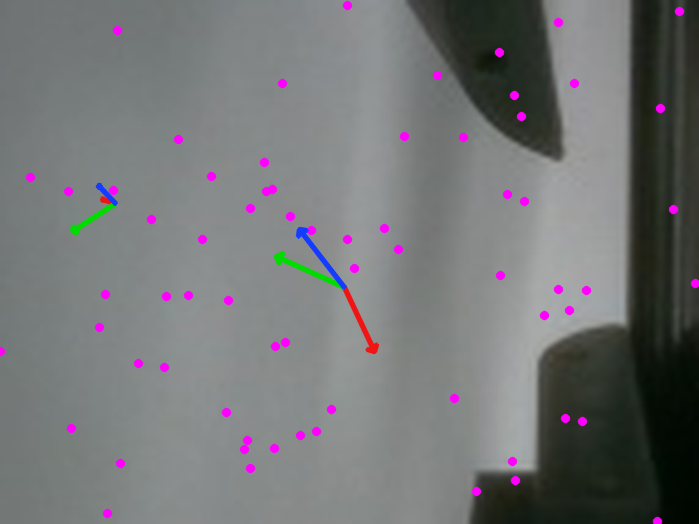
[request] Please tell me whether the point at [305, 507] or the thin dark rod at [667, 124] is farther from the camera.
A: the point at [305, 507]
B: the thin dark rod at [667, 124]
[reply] A
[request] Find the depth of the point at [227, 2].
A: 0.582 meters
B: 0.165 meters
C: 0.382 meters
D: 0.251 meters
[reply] B
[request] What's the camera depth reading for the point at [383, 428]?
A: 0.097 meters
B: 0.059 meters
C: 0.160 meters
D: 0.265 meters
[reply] C
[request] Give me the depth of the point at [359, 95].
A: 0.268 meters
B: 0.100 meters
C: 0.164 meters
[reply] C
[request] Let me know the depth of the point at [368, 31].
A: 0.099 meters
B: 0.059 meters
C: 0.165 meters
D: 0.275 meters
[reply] C
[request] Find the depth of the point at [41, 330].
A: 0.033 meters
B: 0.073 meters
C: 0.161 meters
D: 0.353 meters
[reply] C
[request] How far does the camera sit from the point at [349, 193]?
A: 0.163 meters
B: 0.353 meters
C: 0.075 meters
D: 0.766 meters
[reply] A
